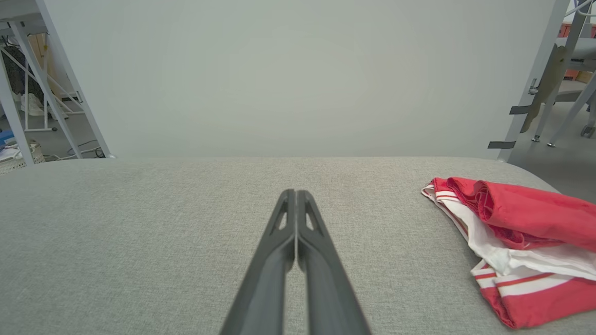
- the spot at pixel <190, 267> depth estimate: 25.3 cm
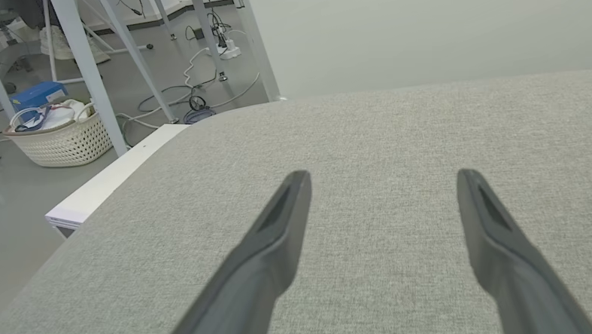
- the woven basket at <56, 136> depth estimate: 130.3 cm
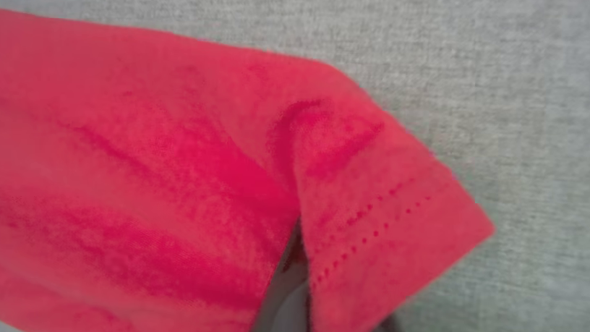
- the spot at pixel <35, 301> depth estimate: 15.9 cm
